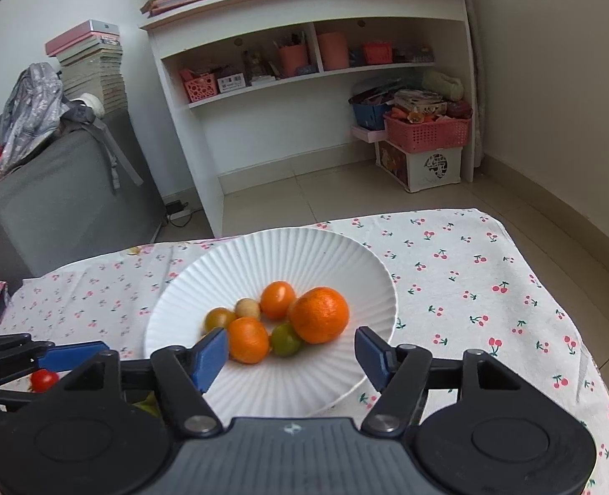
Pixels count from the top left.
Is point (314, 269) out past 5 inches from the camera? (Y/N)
Y
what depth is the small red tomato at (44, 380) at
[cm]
21.8
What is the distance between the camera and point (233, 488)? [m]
0.037
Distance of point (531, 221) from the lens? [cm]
82.4
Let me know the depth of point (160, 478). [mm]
37
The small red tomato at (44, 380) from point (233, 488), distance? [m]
0.334
